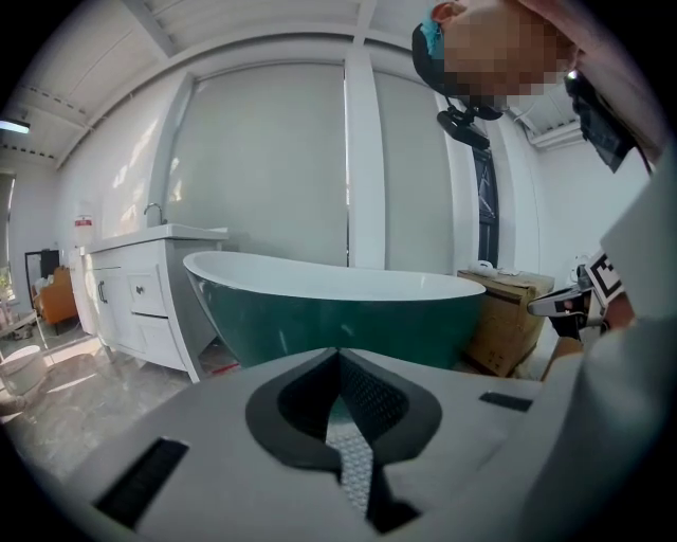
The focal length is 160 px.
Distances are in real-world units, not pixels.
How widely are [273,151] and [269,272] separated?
90.6 cm

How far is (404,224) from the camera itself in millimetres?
1206

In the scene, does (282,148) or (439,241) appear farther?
(439,241)

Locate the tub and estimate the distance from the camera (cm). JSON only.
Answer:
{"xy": [339, 311], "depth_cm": 30.6}

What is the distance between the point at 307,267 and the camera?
938mm

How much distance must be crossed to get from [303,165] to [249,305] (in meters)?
1.13

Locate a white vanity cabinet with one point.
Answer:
(136, 302)

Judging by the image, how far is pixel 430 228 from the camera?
4.067 feet

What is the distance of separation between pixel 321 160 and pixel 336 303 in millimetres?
1150

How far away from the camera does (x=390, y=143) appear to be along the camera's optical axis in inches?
42.85

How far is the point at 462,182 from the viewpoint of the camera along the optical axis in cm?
110.6

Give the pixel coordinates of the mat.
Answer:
[353,466]

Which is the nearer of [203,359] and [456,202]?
[203,359]

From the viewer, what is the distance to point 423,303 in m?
0.37

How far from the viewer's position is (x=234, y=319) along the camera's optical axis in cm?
27.5

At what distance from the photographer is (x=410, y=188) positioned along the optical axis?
45.99 inches

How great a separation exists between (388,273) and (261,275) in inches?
29.95

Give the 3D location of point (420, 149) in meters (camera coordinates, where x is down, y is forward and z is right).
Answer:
(-1.075, 1.126, 0.723)

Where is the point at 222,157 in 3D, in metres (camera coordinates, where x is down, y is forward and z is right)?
(-0.875, 0.914, -0.884)

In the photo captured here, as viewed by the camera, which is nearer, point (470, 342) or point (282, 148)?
point (470, 342)
